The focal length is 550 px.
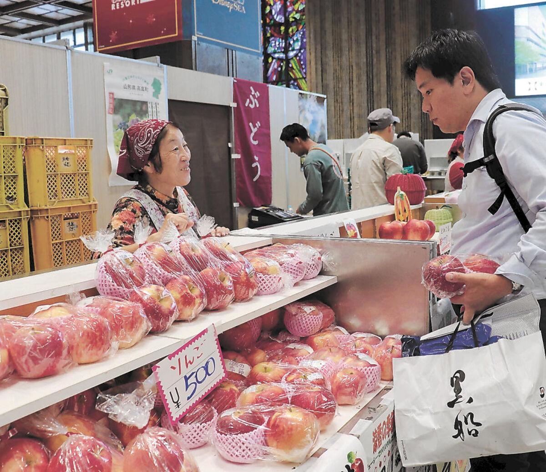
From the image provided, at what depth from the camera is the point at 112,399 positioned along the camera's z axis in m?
1.28

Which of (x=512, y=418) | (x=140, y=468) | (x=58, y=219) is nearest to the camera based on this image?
(x=140, y=468)

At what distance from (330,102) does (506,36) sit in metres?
3.56

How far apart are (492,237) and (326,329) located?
0.73 metres

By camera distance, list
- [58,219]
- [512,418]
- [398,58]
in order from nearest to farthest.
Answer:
[512,418], [58,219], [398,58]

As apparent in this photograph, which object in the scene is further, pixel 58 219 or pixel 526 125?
pixel 58 219

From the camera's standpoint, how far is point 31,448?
3.48ft

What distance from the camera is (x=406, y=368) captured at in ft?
4.99

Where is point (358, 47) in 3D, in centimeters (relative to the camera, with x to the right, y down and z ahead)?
(181, -399, 1167)

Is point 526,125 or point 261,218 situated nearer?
point 526,125

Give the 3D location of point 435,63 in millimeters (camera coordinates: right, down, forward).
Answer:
(487, -517, 1657)

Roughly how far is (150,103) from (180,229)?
3.26m

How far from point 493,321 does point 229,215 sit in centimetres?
493

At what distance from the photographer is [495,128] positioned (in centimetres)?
152

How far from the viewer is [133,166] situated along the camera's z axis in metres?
2.44

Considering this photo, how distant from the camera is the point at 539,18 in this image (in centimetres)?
1033

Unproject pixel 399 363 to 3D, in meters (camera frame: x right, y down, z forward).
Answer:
(0.35, 0.35, 1.53)

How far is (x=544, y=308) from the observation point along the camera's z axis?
58.5 inches

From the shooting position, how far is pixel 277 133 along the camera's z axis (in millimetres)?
6957

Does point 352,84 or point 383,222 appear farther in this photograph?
point 352,84

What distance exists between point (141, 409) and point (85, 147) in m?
2.98

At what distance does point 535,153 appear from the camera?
1.44m

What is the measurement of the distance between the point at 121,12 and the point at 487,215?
527cm
